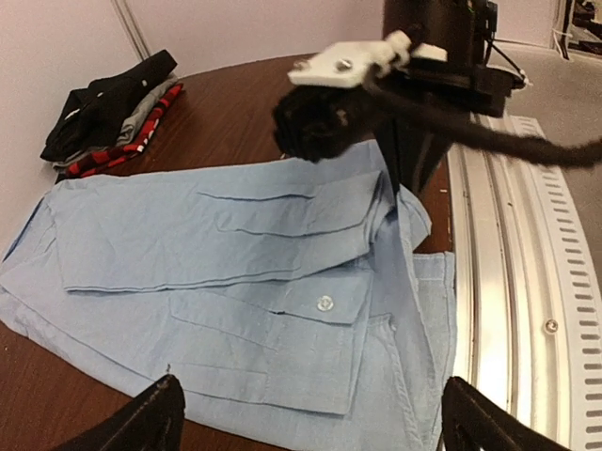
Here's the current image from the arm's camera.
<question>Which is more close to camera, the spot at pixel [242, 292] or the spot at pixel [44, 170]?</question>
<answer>spot at pixel [242, 292]</answer>
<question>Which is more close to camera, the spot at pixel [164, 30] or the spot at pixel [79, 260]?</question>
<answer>spot at pixel [79, 260]</answer>
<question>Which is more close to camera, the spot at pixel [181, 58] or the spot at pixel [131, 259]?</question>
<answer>spot at pixel [131, 259]</answer>
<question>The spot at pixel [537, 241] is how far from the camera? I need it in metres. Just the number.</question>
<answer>0.217</answer>
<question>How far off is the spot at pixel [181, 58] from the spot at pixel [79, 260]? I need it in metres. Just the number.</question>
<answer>0.651</answer>
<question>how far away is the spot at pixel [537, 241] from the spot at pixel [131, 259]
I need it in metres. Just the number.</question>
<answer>0.382</answer>
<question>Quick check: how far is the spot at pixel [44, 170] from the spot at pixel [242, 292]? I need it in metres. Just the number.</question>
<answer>0.591</answer>
